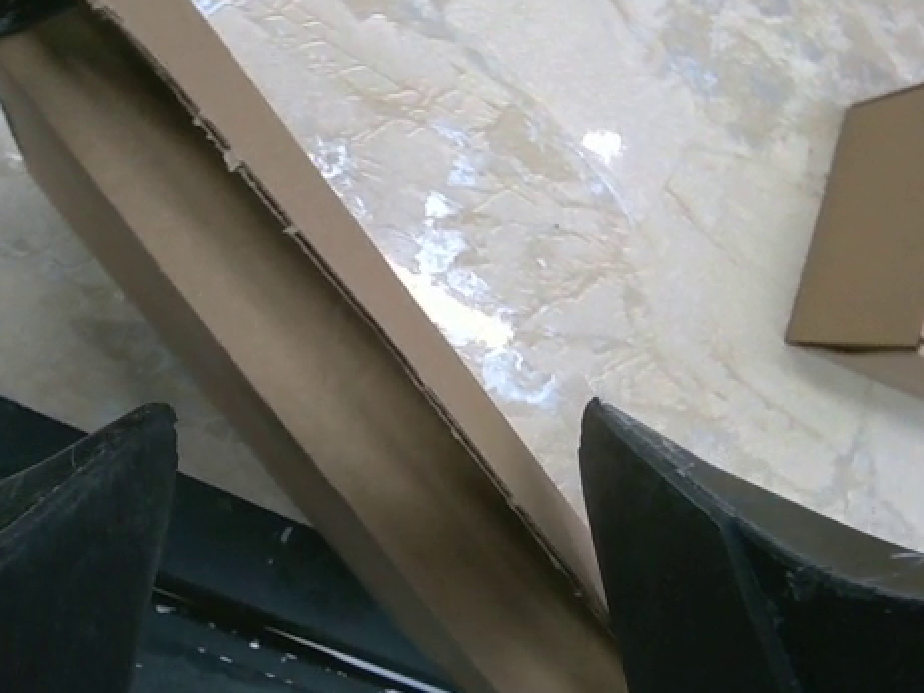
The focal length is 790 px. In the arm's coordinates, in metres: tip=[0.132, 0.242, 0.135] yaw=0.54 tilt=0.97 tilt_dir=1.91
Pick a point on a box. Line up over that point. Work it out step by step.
Box: pixel (901, 298)
Where the gripper would land: (375, 423)
Offset right in the picture ~ 0.224 m
Offset up in the picture ~ 0.038 m
Picture right, in the arm's axes = (cos(yaw), sin(yaw)) = (cos(0.54), sin(0.54)) = (0.858, 0.514)
Picture up, in the arm's axes = (-sin(yaw), cos(yaw)) = (-0.514, 0.858)
Move = offset right * picture right + offset up * picture up = 0.224 * (0.858, 0.514) + 0.038 * (-0.514, 0.858) = (0.173, 0.148) m
New position = tip + move = (0.132, 0.242) + (0.173, 0.148) = (0.305, 0.390) m
Length of the move = sqrt(0.173**2 + 0.148**2) = 0.228 m
Already lined up (within 0.02 m)? 0.228 >= 0.02, so no
